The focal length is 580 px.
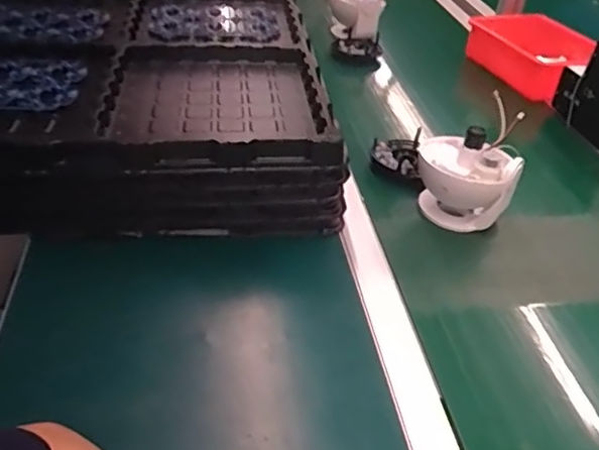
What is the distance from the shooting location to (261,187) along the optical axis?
0.622 meters

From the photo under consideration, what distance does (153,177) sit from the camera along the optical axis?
59.9 centimetres

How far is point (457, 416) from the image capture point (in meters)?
0.500

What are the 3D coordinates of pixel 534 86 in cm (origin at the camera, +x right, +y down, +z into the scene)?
(45.8, -27.0, 112.1)

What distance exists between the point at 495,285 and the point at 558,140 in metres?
0.427

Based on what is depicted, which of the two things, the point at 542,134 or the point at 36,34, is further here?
the point at 542,134

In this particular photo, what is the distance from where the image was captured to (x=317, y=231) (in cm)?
67.2

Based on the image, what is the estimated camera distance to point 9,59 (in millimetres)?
758

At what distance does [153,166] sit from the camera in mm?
593

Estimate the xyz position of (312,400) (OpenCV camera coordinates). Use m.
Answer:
(0.011, 0.150, 0.495)

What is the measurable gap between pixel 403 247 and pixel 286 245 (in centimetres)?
15.2

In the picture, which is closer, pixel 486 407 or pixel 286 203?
pixel 486 407

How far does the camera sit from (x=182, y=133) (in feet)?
2.114

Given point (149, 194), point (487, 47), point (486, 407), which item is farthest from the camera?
point (487, 47)

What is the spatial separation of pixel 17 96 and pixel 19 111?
3.0cm

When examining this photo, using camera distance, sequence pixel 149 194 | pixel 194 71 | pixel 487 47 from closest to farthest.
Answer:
pixel 149 194 → pixel 194 71 → pixel 487 47

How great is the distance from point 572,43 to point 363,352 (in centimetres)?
97.0

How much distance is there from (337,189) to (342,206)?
2.8 centimetres

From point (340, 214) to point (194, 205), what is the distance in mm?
167

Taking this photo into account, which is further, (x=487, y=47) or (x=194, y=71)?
(x=487, y=47)

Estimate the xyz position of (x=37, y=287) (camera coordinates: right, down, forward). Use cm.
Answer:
(-28.8, 6.8, 63.5)

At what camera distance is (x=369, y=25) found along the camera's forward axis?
4.061ft

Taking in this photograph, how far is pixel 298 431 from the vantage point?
18.62 inches
